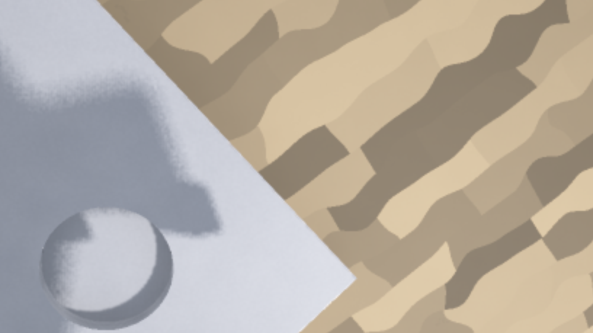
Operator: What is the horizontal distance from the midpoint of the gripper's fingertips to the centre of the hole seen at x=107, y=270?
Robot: roughly 3.8 cm
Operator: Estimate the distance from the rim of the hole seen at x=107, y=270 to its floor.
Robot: roughly 0.5 cm
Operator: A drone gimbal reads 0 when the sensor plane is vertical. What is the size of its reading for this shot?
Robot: roughly 72 deg
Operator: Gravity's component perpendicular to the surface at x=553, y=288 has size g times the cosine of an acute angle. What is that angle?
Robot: roughly 0 deg
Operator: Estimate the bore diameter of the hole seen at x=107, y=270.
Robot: roughly 3.1 cm
